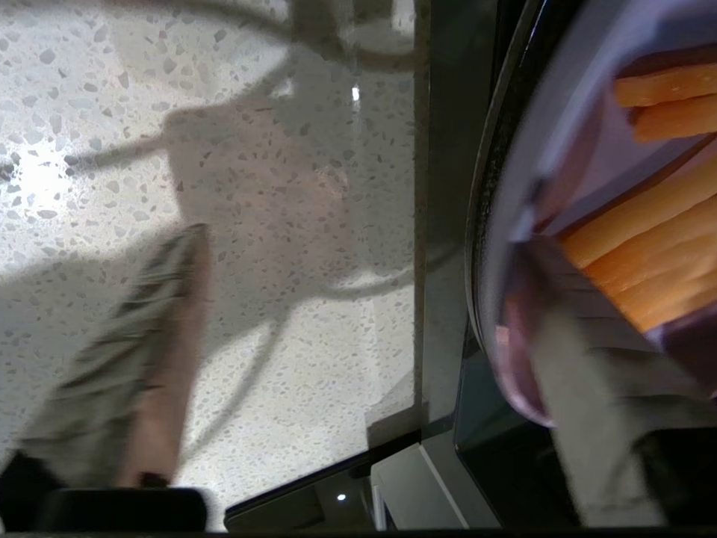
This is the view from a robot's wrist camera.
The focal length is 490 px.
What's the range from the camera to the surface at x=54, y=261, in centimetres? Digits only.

15.5

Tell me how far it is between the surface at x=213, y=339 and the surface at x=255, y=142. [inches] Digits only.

3.5

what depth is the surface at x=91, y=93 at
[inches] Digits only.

5.1

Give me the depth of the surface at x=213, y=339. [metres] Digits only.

0.205

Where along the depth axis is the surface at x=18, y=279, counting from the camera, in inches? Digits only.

6.0

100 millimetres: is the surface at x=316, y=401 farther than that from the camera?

Yes.

